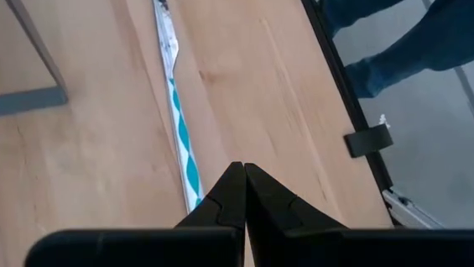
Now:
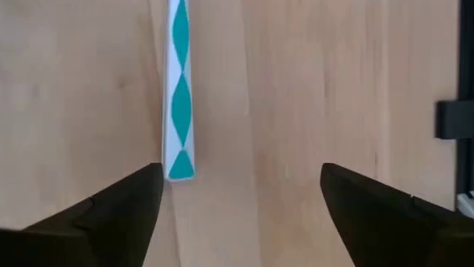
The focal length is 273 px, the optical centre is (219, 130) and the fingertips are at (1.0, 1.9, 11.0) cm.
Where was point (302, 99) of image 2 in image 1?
[260, 154]
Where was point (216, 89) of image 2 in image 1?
[209, 159]
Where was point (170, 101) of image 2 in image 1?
[185, 170]
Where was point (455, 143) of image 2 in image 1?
[366, 158]
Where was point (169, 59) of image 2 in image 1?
[180, 148]
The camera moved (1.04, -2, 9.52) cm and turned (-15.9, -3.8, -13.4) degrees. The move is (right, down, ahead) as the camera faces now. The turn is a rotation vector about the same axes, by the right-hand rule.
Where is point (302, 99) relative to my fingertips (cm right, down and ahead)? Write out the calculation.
Same point in image 1: (260, 154)
Lens distortion: small, but there's too little parallax to triangulate reliably
Depth by eye ~ 15.5 cm
Right of the camera = (x - centre x) * depth / focal length = (302 - 219) * 15.5 / 273 = 4.7 cm
Down from the camera = (y - centre y) * depth / focal length = (99 - 130) * 15.5 / 273 = -1.8 cm
From the fingertips = (right, down, depth) - fingertips = (4.7, -1.8, 15.5) - (1.0, 1.9, 11.0) = (3.7, -3.7, 4.5) cm
Between the fingers? no
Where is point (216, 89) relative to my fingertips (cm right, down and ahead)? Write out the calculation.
Same point in image 1: (209, 159)
Lens distortion: small
With the camera's turn undone = (209, 159) rotated by (15.9, 3.8, 13.4) degrees = (229, 82)
Parallax in x = 229 - 216 = 13 px
Pixels from centre = 229 - 219 = 10 px
Depth = (focal length * move right - pixels from centre * move ahead) / parallax = (273 * 1.04 - 10 * 9.52) / 13 = (283.92 - 95.2) / 13 = 188.72 / 13 = 14.5 cm
Right of the camera = (x - centre x) * depth / focal length = (216 - 219) * 14.5 / 273 = -0.2 cm
Down from the camera = (y - centre y) * depth / focal length = (89 - 130) * 14.5 / 273 = -2.2 cm
From the fingertips = (right, down, depth) - fingertips = (-0.2, -2.2, 14.5) - (1.0, 1.9, 11.0) = (-1.2, -4.1, 3.5) cm
Between the fingers? no
